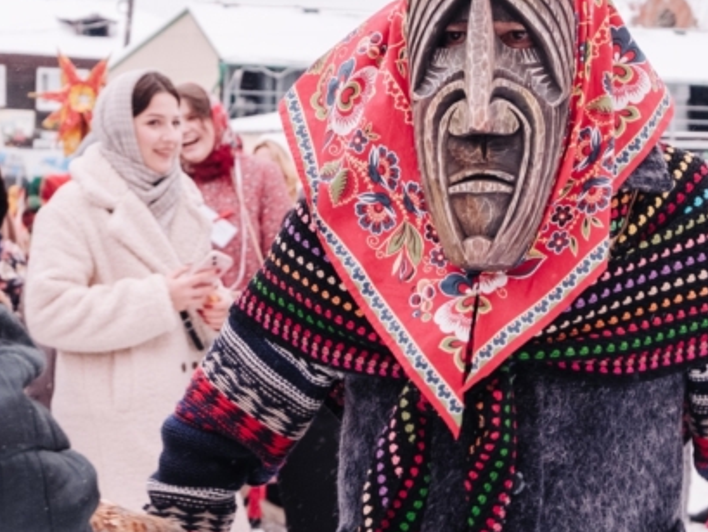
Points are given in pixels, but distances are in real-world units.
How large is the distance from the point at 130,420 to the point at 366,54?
72.2 inches

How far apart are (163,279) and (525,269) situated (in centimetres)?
195

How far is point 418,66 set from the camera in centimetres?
193

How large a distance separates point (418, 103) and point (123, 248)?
6.58 feet

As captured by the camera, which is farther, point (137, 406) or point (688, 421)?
point (137, 406)

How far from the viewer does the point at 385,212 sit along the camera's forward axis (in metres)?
1.94

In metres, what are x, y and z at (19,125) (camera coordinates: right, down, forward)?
(-6.65, -2.78, 26.62)

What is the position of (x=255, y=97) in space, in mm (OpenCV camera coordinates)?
(-1801, -3062, 24373)

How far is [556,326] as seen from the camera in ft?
6.12

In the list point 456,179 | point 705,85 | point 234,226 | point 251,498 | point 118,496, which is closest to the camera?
point 456,179

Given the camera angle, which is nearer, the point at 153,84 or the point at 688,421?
the point at 688,421

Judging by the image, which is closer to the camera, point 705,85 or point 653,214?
point 653,214

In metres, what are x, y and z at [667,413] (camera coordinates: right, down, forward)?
(0.46, 0.22, 1.93)

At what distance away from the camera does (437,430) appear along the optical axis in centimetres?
190

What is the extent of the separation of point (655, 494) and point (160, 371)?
2073 millimetres

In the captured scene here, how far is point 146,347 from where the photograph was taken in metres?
3.73

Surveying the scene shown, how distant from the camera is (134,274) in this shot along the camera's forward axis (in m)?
3.76

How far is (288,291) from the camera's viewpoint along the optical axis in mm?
1996

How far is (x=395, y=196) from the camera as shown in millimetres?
1942

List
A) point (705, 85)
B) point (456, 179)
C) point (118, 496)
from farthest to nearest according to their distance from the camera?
point (705, 85)
point (118, 496)
point (456, 179)

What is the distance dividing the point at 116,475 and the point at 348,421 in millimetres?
1768

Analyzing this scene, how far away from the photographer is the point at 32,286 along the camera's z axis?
12.1ft

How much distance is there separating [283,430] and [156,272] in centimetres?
181
